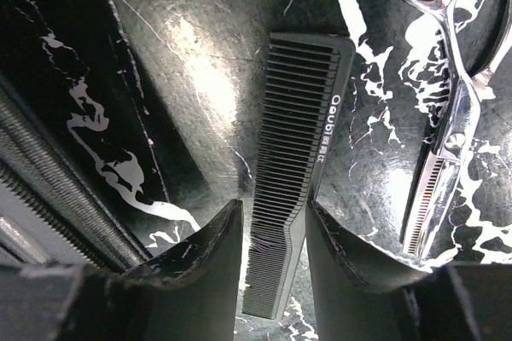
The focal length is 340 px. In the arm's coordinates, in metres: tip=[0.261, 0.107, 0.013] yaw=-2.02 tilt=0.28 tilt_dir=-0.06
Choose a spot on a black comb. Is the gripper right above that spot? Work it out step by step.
Black comb: at (308, 64)
Spot straight below the gripper: (274, 199)
Gap right in the image: about 0.013 m
Gap up in the image: about 0.064 m
Image right, in the arm's axes = (cos(yaw), sin(yaw)) = (cos(-2.02), sin(-2.02)) = (-0.434, -0.901)
Image up, in the arm's axes = (-sin(yaw), cos(yaw)) = (0.901, -0.434)
Move = gap right * image right + gap up * image up = 0.013 * (-0.434, -0.901) + 0.064 * (0.901, -0.434) = (0.052, -0.039) m
New position = tip + move = (0.261, 0.107) + (0.052, -0.039) = (0.313, 0.068) m
Length of the move = sqrt(0.052^2 + (-0.039)^2) = 0.065 m
Lined up (within 0.02 m)? 0.065 >= 0.02, so no
